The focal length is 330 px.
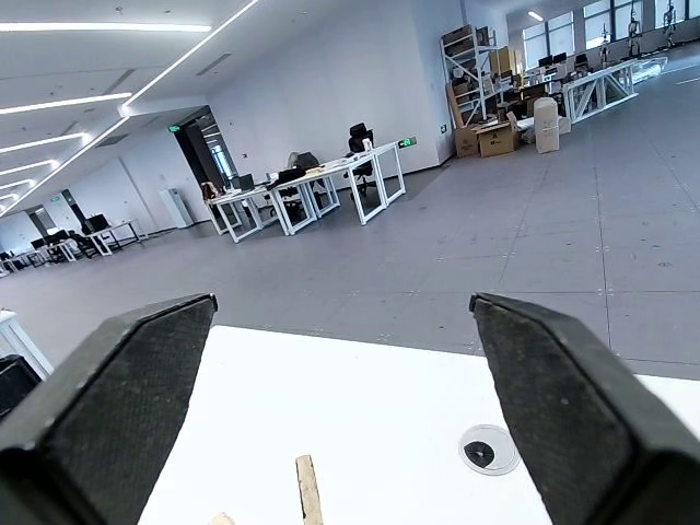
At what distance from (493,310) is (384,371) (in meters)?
0.435

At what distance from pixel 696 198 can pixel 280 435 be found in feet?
9.725

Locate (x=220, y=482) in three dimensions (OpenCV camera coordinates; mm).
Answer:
(-158, 251, 419)

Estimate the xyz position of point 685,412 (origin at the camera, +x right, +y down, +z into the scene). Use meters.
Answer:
(0.324, 0.124, 0.312)

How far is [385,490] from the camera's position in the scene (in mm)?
345

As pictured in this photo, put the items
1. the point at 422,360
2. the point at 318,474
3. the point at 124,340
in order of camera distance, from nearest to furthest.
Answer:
the point at 124,340
the point at 318,474
the point at 422,360

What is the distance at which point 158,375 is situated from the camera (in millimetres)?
72

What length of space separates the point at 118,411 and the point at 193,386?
2.6 centimetres

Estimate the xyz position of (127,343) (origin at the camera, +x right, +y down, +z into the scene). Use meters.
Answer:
(-0.043, 0.012, 0.065)

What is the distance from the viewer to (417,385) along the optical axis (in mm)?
457

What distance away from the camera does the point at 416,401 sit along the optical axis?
432 millimetres

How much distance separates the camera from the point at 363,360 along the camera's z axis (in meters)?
0.541

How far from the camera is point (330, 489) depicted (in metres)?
0.365

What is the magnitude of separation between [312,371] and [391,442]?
0.201 meters

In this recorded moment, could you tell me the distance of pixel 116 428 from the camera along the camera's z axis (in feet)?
0.196

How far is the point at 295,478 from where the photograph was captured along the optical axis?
391 mm

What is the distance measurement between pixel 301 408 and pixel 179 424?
1.436ft

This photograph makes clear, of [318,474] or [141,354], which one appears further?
[318,474]

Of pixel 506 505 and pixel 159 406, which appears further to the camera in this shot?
pixel 506 505

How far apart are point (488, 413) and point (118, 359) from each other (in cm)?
40.6

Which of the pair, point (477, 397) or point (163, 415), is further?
point (477, 397)

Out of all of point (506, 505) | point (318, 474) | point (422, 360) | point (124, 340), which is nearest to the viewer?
point (124, 340)

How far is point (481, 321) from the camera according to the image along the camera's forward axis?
0.092 m
